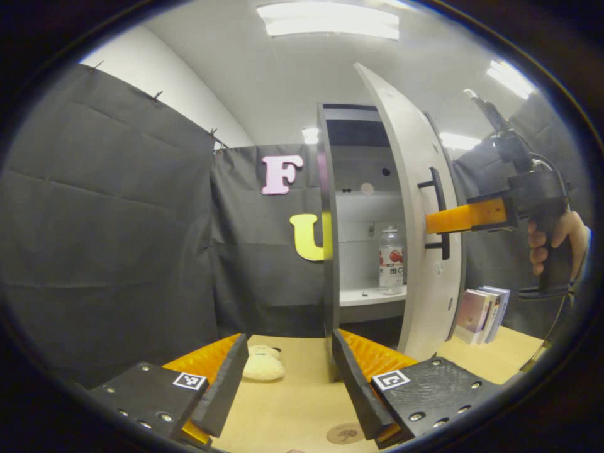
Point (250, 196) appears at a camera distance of 50.7in.
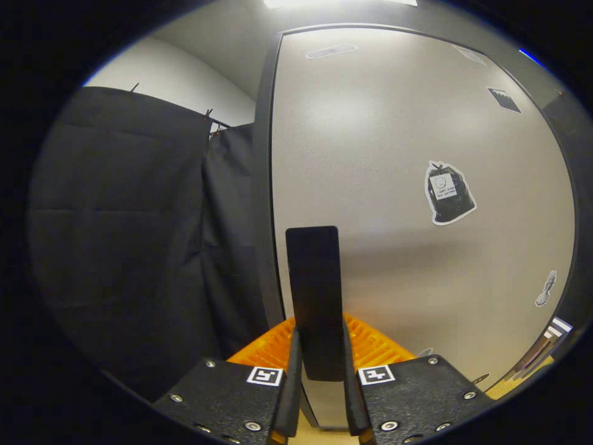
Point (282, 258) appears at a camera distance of 6.0in.
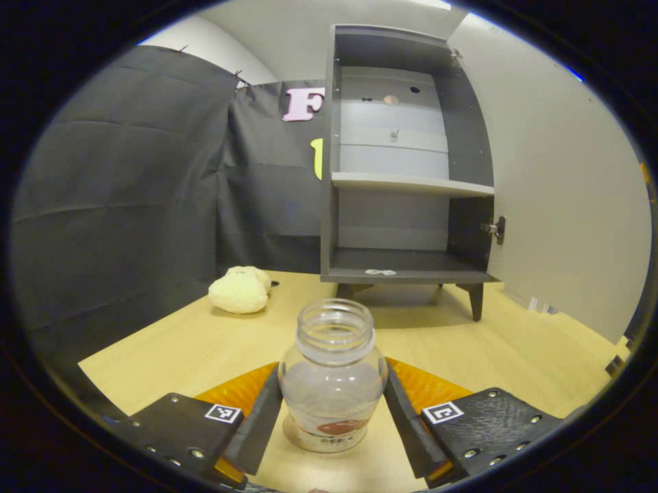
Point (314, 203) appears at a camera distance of 41.4in.
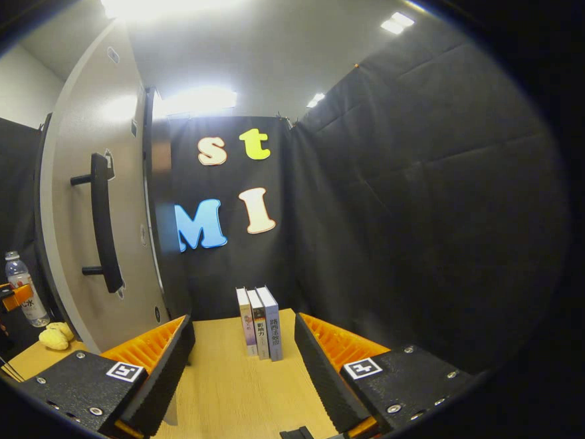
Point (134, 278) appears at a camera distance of 10.2in.
